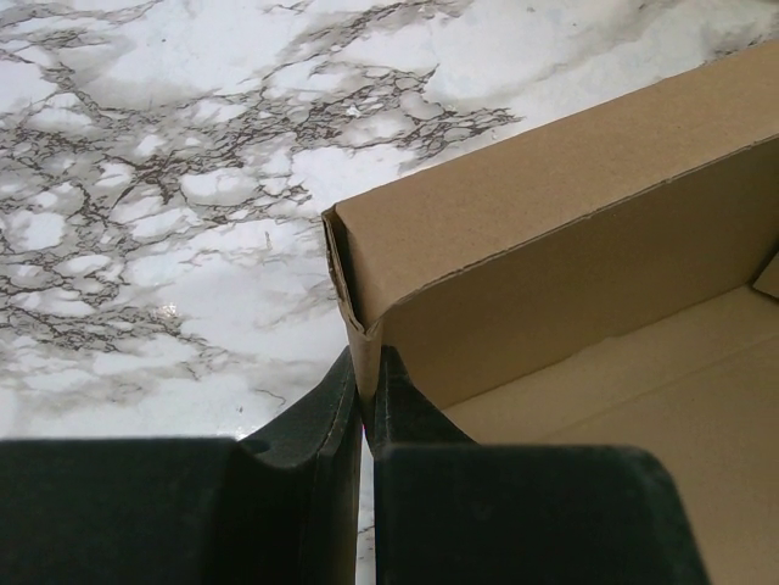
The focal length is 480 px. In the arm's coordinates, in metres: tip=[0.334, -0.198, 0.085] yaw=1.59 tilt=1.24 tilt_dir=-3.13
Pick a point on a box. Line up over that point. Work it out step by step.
Box: pixel (564, 285)
Going straight down, the gripper lands at: (372, 358)
Error right in the picture ≈ 0.073 m
Error up in the picture ≈ 0.034 m
Picture right, in the arm's axes = (cos(yaw), sin(yaw)) = (cos(1.59), sin(1.59)) = (-0.019, 1.000)
Picture up, in the arm's axes = (-sin(yaw), cos(yaw)) = (-1.000, -0.019)
Move = error right × picture right + error up × picture up = 0.073 × (-0.019, 1.000) + 0.034 × (-1.000, -0.019) = (-0.035, 0.072) m
Goal = tip + move = (0.334, -0.198) + (-0.035, 0.072) = (0.299, -0.126) m
Length of the move = √((-0.035)² + 0.072²) = 0.080 m
Lined up before moving (within 0.02 m)? 0.080 ≥ 0.02, so no
